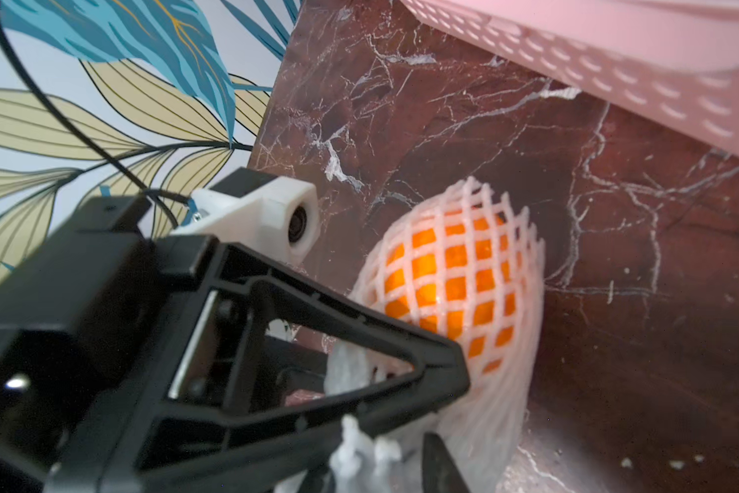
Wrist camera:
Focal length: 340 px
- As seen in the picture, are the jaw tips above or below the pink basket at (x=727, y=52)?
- The jaw tips appear below the pink basket at (x=727, y=52) in the picture.
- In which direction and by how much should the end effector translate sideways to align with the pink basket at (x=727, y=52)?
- 69 mm to the right or so.
